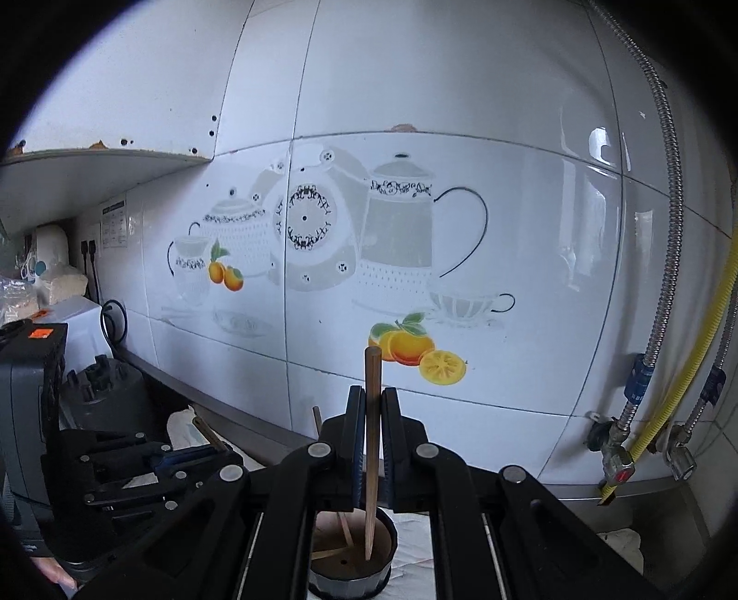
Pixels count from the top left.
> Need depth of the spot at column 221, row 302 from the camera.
Approximately 33.4 cm.
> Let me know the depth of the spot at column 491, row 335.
24.5 cm from the camera.
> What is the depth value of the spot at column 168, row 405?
That's 40.4 cm.
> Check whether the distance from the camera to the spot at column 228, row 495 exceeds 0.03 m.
Yes
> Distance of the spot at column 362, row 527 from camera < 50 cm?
Yes
